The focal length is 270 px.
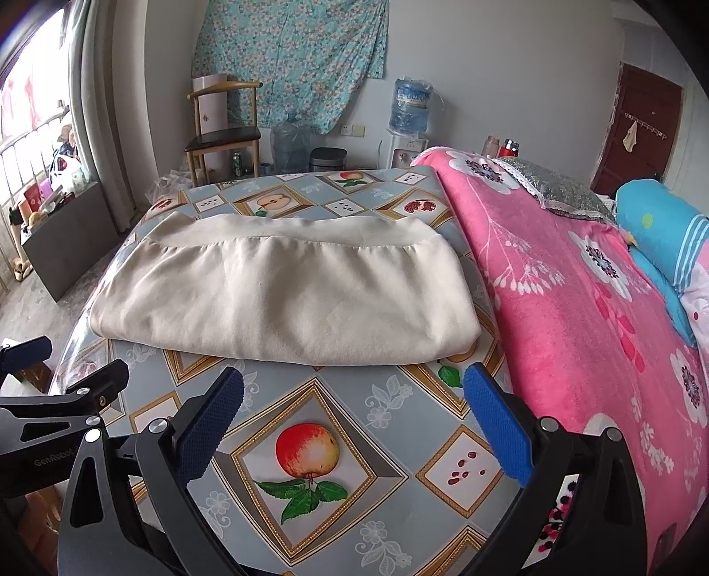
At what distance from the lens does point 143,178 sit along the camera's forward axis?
4.108ft

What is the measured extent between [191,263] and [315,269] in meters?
0.179

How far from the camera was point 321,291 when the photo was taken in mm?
300

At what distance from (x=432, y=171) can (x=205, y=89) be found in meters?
1.422

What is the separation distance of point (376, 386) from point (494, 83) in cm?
226.1

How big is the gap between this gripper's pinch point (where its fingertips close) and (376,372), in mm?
153

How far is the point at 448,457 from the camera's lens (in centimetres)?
20.6

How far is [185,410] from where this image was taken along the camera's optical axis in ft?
0.244

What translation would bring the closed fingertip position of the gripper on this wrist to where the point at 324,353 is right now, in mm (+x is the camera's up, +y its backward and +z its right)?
(-20, -122, -26)

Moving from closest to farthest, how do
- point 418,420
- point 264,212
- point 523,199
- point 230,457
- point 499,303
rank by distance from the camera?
point 230,457 → point 418,420 → point 499,303 → point 264,212 → point 523,199

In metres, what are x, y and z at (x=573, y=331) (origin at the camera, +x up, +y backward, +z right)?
(-0.053, -0.283, 0.309)

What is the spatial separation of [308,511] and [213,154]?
1.961 meters

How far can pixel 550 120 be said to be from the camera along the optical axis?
1509mm

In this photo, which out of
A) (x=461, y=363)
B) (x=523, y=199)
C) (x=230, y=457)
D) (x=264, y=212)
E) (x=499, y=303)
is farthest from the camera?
(x=523, y=199)

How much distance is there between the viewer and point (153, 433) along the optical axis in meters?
0.059

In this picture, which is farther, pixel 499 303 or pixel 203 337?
pixel 499 303

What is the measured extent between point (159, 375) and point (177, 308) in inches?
3.20

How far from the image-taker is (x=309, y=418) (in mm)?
233

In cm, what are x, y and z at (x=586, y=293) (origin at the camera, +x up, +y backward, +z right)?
(-0.1, -36.1, 43.0)

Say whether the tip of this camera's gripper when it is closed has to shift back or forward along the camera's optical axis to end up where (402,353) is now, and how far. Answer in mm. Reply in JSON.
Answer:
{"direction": "forward", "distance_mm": 127}

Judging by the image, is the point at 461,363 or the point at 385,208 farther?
the point at 385,208

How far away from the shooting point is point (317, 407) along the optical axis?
0.242 m

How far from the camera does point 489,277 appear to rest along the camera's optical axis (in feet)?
1.274

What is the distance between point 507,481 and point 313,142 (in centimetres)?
205.2

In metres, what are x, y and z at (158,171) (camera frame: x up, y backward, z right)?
(0.753, -1.247, -1.191)

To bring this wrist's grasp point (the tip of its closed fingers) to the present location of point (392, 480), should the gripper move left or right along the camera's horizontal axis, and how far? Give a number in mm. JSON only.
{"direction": "right", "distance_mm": 34}

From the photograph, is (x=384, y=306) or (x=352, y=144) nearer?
(x=384, y=306)
